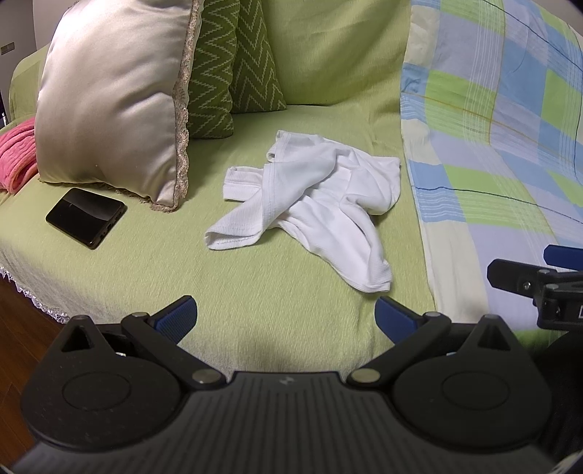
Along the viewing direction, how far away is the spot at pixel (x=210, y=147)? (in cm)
It's 46.9 cm away.
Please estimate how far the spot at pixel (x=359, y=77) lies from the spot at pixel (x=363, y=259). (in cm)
Estimated: 50.9 cm.
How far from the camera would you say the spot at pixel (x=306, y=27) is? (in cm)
Somewhere near 45.0 cm.
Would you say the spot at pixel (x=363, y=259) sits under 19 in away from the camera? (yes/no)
yes
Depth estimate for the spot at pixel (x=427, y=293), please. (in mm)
It's roughly 251 mm from the lens.
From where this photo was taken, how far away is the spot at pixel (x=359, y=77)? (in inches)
It's about 22.0 in away.
